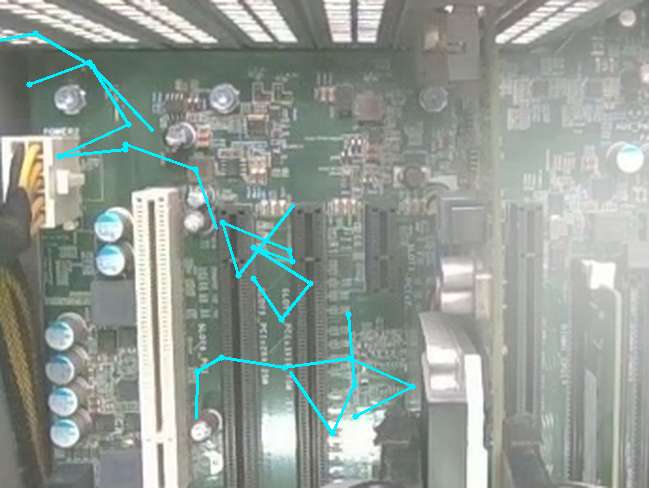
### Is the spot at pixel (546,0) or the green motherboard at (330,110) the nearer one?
The spot at pixel (546,0).

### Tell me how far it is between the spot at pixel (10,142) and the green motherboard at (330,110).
8.1cm.

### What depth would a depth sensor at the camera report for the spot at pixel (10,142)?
19.0cm.

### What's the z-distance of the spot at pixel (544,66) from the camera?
20.4cm.

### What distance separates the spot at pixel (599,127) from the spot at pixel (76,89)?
14.8cm.

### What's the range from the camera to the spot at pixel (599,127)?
20.6cm.

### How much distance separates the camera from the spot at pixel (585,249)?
21.0cm.

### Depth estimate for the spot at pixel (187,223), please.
20.5cm.

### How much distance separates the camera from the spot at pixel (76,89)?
21.2cm.

